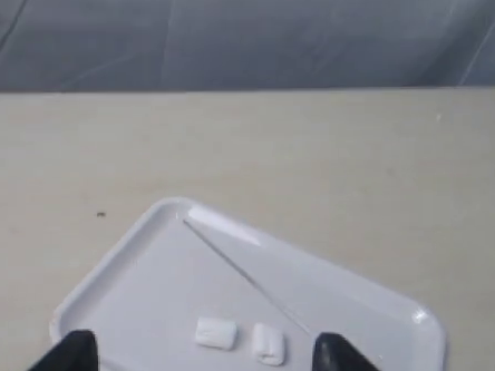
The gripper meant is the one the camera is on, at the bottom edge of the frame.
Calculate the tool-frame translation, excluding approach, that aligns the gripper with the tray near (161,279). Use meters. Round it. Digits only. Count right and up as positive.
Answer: -0.03, -0.12
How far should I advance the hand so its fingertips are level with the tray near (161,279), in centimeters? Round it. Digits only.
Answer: 28
